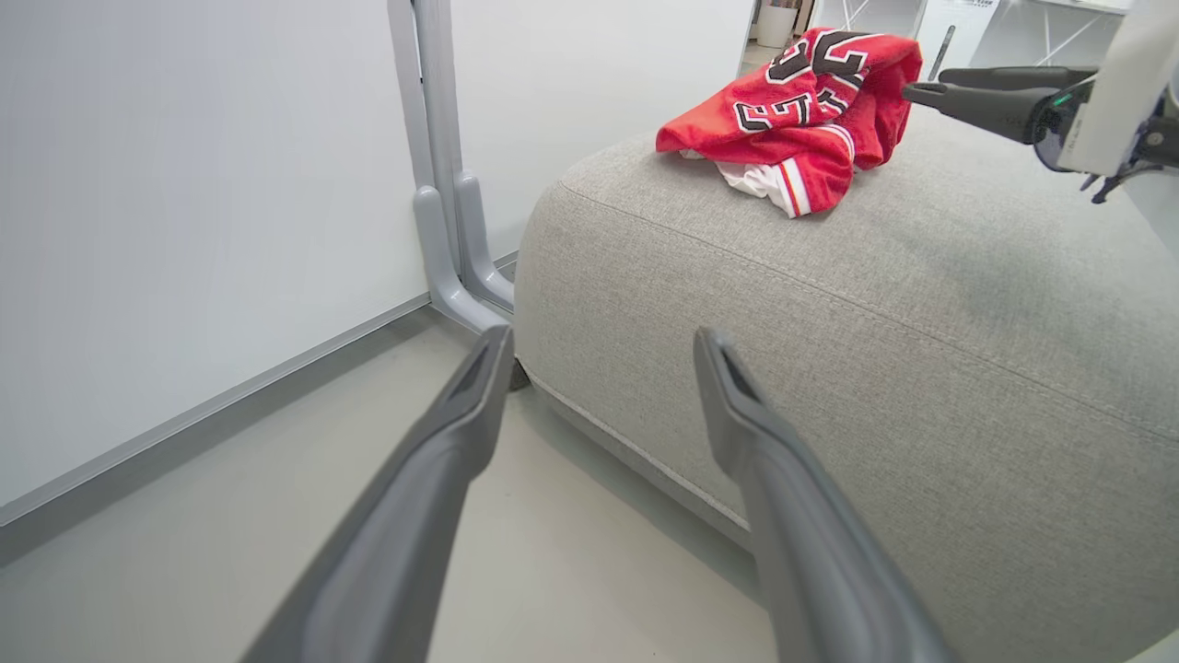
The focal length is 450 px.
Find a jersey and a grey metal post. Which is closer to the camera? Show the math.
Jersey: pixel (791, 119), depth ~ 32.5 cm
Grey metal post: pixel (442, 184), depth ~ 60.2 cm
Compare the depths: 32.5 < 60.2
Closer to the camera: jersey
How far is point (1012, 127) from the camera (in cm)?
24.7
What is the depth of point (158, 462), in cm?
47.8
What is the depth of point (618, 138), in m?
0.868
